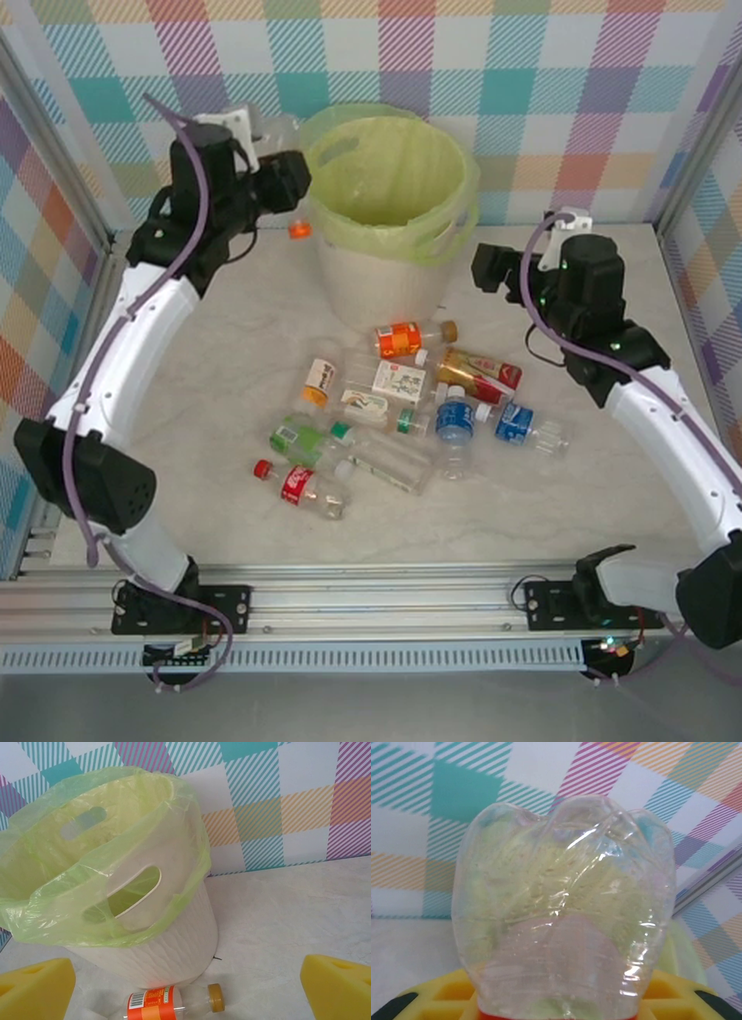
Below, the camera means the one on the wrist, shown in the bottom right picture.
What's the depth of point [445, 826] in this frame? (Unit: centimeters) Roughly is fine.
35
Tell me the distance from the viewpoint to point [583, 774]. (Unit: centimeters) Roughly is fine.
35
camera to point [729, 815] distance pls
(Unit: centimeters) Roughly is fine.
51
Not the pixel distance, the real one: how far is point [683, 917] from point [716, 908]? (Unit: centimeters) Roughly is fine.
11
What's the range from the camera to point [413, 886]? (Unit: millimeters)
429
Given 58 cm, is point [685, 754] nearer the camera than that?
Yep
